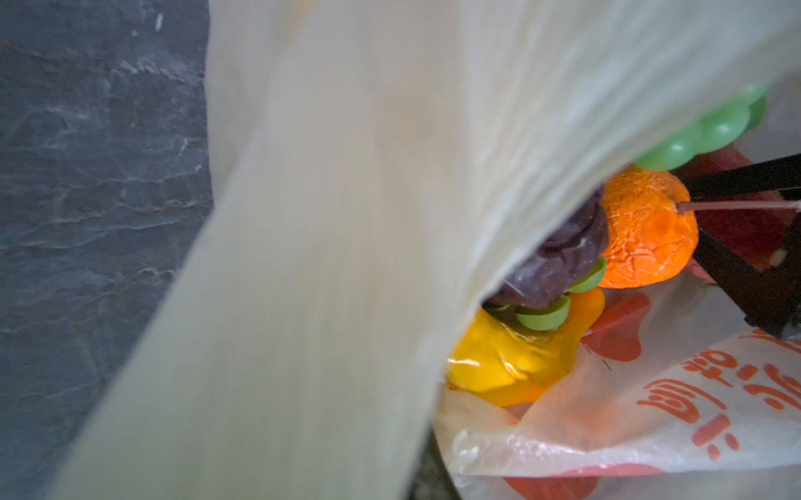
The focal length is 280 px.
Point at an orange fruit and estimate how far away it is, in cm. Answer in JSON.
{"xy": [652, 235], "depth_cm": 10.4}
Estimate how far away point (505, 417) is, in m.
0.085
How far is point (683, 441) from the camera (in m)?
0.082
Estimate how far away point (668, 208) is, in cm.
10.5
